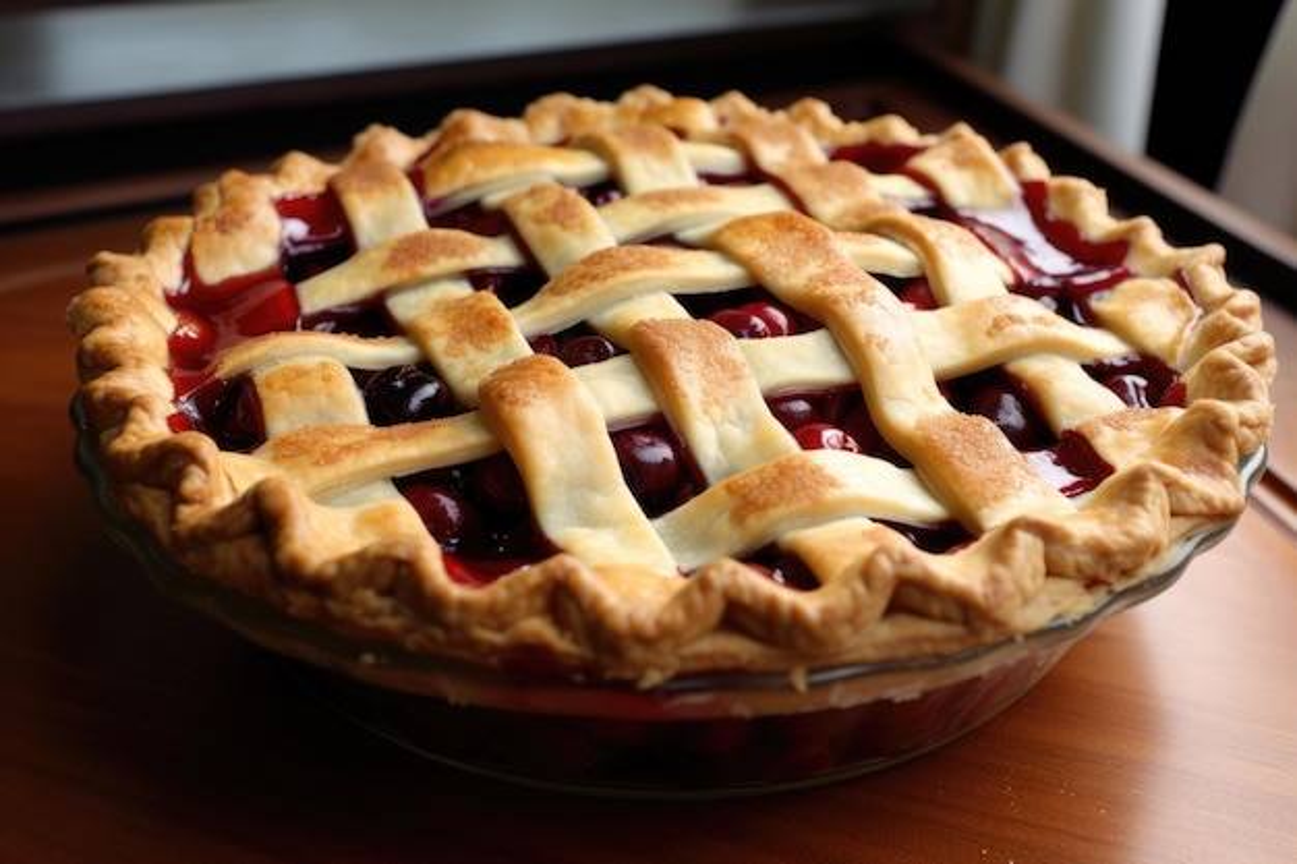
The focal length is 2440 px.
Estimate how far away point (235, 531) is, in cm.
46.6
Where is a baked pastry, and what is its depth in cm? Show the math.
Position in the image: (674, 386)
Edges: (85, 378), (1262, 394)
Apparent size = sqrt((1262 - 85)**2 + (394 - 378)**2) = 1177 px
True size ~ 25.3 cm
Depth = focal length * true size / apparent size = 2440 * 25.3 / 1177 = 52.4 cm
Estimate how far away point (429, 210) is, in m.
0.605
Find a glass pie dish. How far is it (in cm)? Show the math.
Position in the image: (645, 717)
Edges: (106, 527), (1225, 535)
Apparent size = sqrt((1225 - 106)**2 + (535 - 527)**2) = 1119 px
True size ~ 21.8 cm
Depth = focal length * true size / apparent size = 2440 * 21.8 / 1119 = 47.5 cm
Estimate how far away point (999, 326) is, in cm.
54.3
